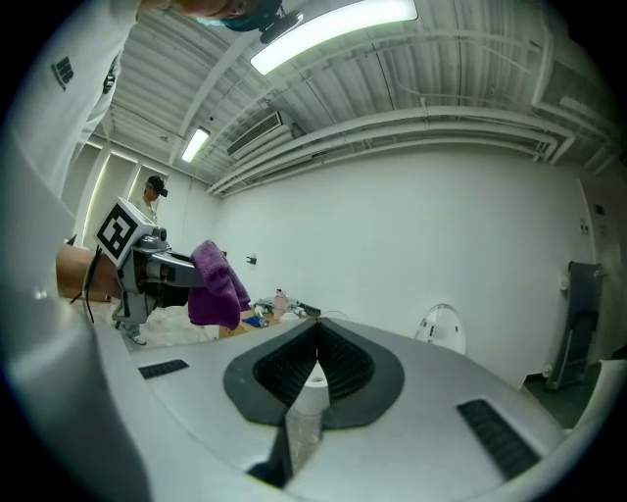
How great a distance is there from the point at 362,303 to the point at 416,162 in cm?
155.8

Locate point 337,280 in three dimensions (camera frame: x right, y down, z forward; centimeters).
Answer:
(22.1, 35.4, 148.4)

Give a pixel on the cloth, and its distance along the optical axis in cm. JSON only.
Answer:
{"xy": [218, 284], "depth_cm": 17.0}

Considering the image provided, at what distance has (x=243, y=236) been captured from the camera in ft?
8.713

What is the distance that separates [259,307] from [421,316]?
144.9 cm

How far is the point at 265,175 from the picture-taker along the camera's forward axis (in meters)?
2.613

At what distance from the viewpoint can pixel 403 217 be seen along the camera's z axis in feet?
4.149

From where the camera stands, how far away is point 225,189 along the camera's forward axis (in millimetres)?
3574

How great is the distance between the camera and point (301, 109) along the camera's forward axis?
4.692ft

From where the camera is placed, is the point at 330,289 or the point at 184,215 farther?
the point at 184,215

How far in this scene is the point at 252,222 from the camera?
258.1cm

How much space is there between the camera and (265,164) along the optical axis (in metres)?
2.154

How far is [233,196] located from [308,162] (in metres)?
2.395

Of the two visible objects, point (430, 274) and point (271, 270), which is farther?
point (271, 270)

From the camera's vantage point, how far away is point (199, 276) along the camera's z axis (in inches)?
6.27

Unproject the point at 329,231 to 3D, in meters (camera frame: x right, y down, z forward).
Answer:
(0.156, -0.164, 1.660)

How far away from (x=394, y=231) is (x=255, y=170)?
7.781ft

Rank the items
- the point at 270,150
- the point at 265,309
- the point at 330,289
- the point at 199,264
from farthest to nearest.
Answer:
1. the point at 270,150
2. the point at 330,289
3. the point at 265,309
4. the point at 199,264
